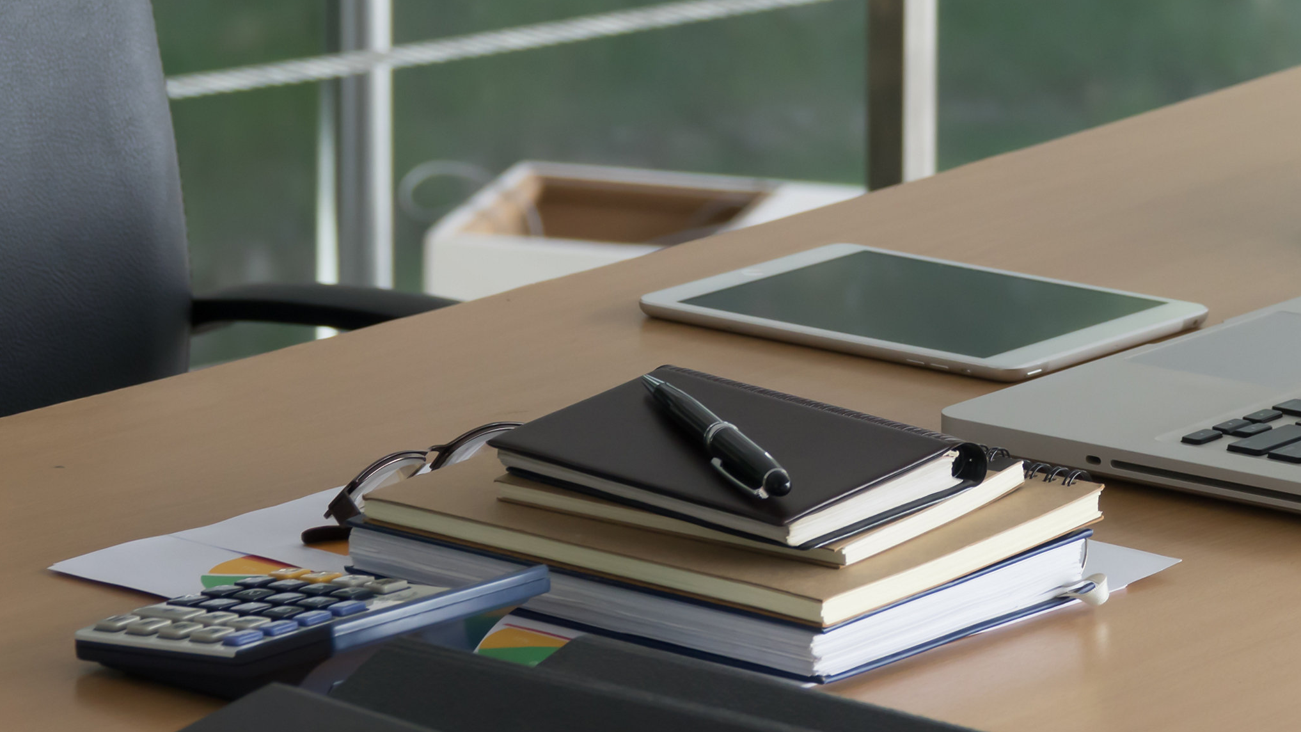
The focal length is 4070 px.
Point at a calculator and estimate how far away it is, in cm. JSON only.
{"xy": [290, 627], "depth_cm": 138.0}
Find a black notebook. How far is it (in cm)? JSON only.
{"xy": [781, 422], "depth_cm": 147.8}
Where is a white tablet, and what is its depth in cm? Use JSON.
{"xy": [924, 311], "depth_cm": 181.6}
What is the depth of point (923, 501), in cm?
144.1
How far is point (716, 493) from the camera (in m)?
1.424
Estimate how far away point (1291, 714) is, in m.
1.380
